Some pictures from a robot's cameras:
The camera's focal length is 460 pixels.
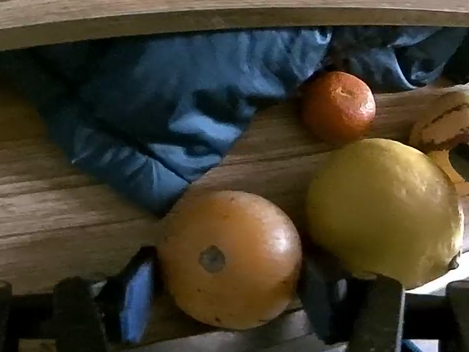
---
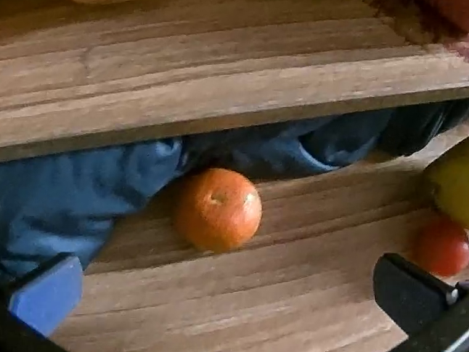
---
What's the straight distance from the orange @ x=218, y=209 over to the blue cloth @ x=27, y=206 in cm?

roughly 6.8 cm

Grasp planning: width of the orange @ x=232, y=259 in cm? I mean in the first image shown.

About 4.3 cm, judging by the image.

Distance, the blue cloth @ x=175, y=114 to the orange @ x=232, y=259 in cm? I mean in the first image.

Just about 5.9 cm.

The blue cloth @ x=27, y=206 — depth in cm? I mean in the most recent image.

It's 14.0 cm away.

